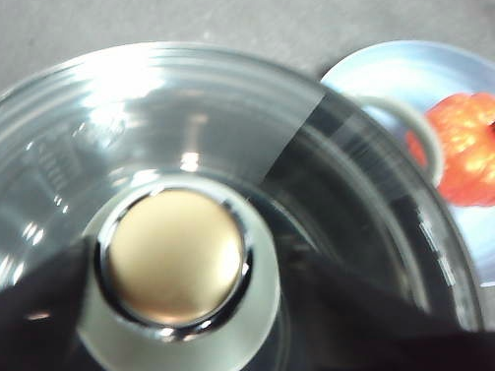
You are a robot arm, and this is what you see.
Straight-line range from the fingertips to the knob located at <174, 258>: 10 mm.
